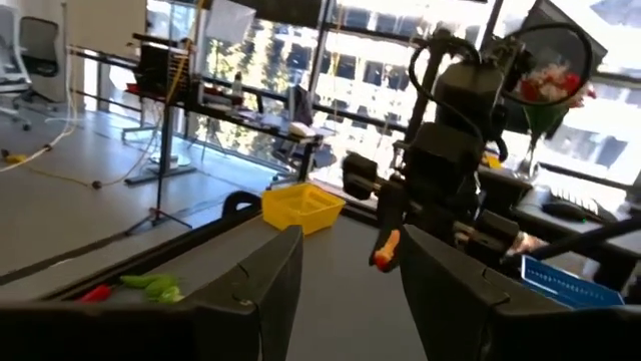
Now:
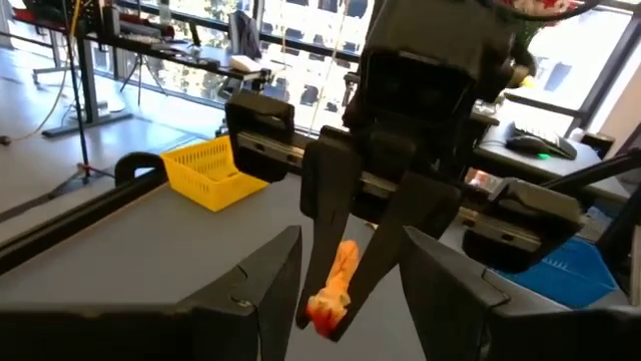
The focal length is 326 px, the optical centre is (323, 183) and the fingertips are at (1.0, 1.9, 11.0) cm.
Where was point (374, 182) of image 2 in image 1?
[415, 205]
